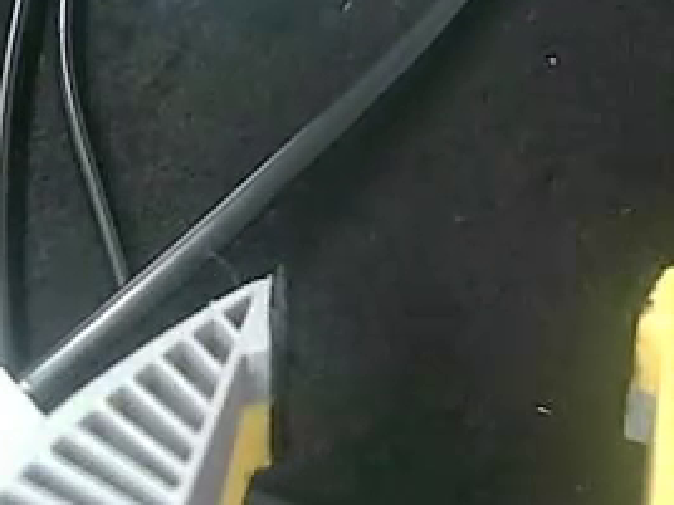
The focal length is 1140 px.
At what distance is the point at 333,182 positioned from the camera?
17.4 cm

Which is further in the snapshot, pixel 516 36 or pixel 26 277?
pixel 516 36

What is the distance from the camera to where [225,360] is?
12.0 centimetres

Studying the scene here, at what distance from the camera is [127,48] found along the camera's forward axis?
17.5cm

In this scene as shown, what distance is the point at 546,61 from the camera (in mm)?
185

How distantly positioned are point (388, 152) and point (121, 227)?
42mm

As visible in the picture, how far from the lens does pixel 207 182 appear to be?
0.562ft

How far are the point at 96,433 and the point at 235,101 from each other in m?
0.080

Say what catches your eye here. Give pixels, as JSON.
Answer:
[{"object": "black cable", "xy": [340, 116]}]

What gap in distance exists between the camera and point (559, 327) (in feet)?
0.568

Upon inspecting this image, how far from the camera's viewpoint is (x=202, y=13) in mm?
178

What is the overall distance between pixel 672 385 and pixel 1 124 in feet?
0.341

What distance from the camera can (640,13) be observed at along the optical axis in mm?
190

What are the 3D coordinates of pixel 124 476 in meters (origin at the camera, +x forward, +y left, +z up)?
(0.101, 0.018, -0.019)

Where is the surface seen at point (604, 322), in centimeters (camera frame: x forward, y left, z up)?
(17.4, -4.1, -1.1)

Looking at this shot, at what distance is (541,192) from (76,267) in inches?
2.81
